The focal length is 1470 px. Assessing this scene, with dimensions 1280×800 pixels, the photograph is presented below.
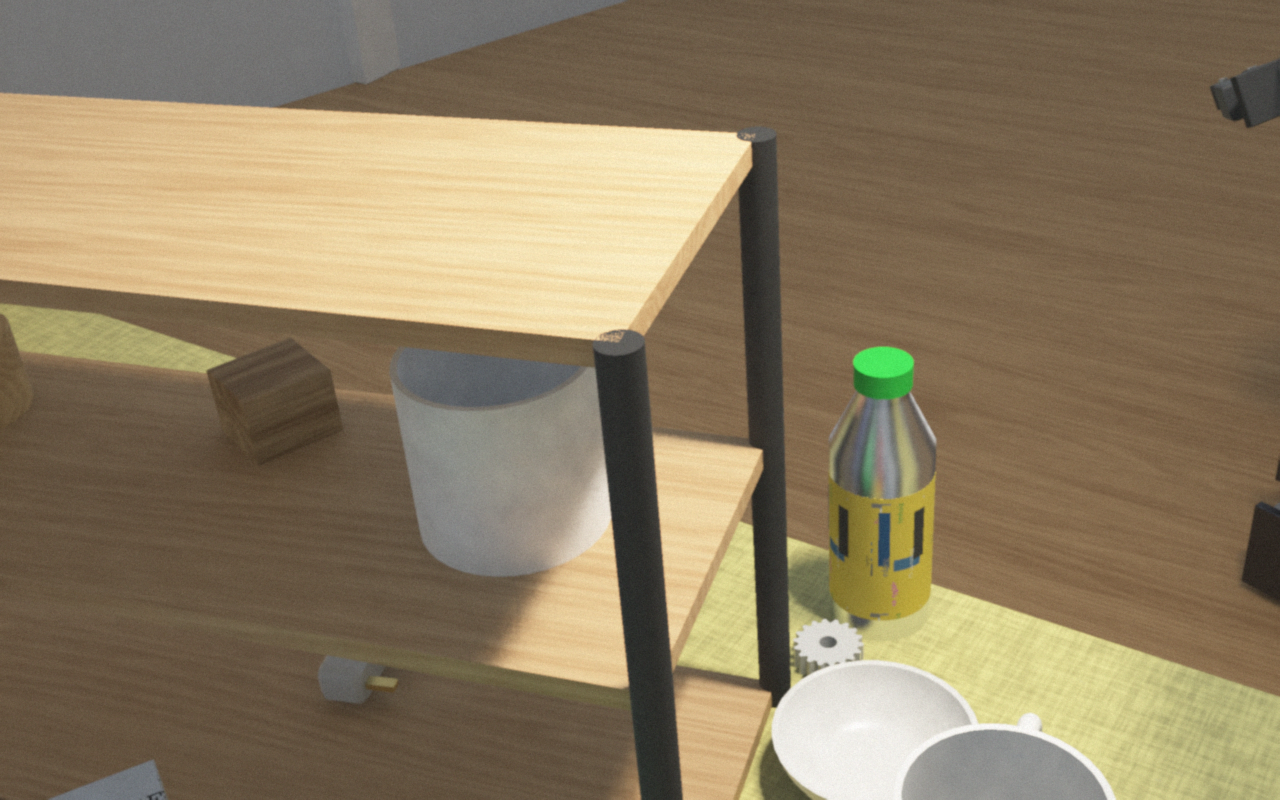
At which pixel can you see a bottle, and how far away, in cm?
(881, 502), 75.3 cm

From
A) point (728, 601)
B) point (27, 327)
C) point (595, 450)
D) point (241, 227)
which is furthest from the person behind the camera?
point (27, 327)

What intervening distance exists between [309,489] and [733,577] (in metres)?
0.281

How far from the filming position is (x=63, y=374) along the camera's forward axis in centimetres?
79.0

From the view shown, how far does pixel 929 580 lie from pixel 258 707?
1.203 ft

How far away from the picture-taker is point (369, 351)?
2391 millimetres

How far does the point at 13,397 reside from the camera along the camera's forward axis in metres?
0.748

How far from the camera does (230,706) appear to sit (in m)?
0.782

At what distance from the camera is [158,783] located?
646 millimetres

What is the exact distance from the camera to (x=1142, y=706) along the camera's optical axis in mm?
747

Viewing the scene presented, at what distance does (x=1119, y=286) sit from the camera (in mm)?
2388

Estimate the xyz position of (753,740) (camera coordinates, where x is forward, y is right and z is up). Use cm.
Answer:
(73.3, 5.7, -17.0)

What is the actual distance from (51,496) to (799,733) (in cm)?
37.8

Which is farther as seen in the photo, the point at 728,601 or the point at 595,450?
the point at 728,601

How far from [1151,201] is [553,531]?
228.6 centimetres

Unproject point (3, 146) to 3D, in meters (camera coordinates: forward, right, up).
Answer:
(0.659, -0.286, 0.114)

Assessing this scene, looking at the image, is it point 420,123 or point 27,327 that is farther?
point 27,327

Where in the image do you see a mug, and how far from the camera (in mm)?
(501, 459), 584 mm

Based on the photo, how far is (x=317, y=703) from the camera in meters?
0.779
